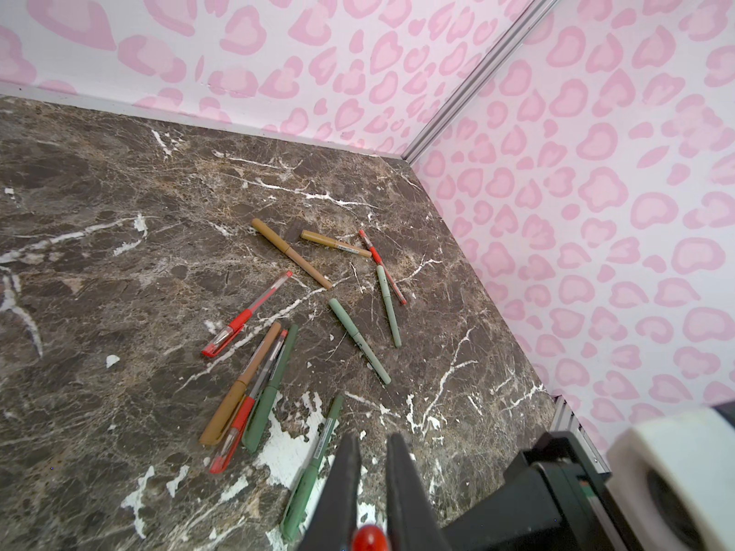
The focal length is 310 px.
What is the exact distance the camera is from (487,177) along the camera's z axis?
31.66 inches

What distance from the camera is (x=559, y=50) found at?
26.00 inches

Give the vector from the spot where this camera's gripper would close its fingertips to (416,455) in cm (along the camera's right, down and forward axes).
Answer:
(6.7, 17.6, 32.1)

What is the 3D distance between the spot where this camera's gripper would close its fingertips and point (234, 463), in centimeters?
25.5

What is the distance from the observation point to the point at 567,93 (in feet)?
2.189

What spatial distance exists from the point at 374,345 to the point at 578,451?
1.083 feet

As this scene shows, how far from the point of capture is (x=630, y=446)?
3.29 inches

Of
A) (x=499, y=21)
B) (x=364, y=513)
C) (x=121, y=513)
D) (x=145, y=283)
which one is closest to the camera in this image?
(x=121, y=513)

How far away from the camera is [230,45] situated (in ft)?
1.413

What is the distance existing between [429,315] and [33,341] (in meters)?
0.513

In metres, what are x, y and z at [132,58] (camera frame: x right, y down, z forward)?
(-0.291, -0.252, 0.385)

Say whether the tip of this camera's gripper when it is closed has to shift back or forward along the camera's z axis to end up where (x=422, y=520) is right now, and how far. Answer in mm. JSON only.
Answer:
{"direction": "back", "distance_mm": 32}

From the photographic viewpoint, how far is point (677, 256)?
605mm

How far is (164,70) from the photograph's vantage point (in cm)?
41.4

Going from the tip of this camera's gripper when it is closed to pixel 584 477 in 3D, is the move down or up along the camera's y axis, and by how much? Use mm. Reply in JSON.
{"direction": "down", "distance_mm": 35}

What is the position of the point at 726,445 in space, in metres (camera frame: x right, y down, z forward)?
(0.082, 0.036, 0.070)

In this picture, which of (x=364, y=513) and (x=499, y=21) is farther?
(x=499, y=21)

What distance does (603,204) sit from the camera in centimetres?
66.4

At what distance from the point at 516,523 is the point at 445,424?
0.375m

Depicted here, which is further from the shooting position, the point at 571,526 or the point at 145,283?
the point at 145,283

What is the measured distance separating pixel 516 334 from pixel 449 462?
481 millimetres

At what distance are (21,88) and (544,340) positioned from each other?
3.292 ft

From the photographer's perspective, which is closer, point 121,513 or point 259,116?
point 121,513

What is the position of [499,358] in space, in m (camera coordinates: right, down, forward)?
(0.288, 0.170, 0.669)

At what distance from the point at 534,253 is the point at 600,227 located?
0.141 metres

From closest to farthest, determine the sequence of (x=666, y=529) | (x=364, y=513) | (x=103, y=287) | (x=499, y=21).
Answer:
(x=666, y=529) < (x=103, y=287) < (x=364, y=513) < (x=499, y=21)

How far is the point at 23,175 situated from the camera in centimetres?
29.5
